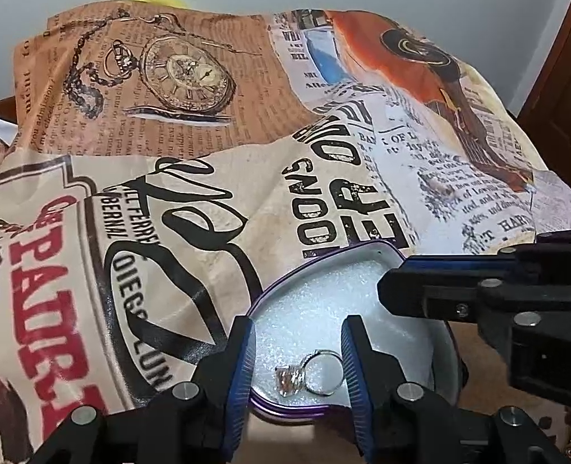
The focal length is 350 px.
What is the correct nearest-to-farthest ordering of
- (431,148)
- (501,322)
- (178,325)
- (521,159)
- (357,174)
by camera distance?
1. (501,322)
2. (178,325)
3. (357,174)
4. (431,148)
5. (521,159)

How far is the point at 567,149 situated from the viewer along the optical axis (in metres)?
1.398

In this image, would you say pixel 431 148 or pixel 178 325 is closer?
pixel 178 325

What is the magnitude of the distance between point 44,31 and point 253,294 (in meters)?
0.435

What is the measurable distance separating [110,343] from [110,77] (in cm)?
31.1

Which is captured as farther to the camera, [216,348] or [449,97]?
[449,97]

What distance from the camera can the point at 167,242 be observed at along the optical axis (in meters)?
0.189

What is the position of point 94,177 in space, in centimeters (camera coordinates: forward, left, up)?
(29.6, 18.6, 5.3)

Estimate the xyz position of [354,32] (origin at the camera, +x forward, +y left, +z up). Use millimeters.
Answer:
(566, -126, 380)

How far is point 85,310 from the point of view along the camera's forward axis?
150 mm

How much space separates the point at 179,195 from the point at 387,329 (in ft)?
0.553

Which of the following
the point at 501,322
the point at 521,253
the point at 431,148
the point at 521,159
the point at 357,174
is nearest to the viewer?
the point at 501,322

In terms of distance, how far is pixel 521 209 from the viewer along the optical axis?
0.742ft

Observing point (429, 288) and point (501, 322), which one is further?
point (429, 288)

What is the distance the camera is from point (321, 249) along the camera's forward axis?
20.0cm

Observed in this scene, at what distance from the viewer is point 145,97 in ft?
1.123

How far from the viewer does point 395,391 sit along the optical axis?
7.5 centimetres

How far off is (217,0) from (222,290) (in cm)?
121.6

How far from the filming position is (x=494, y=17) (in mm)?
1269

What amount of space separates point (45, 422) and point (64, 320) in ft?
0.173

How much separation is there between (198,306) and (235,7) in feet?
4.069

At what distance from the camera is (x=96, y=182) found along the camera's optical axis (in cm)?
29.3

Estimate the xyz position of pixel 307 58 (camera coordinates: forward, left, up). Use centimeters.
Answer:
(54.3, -3.6, 30.1)
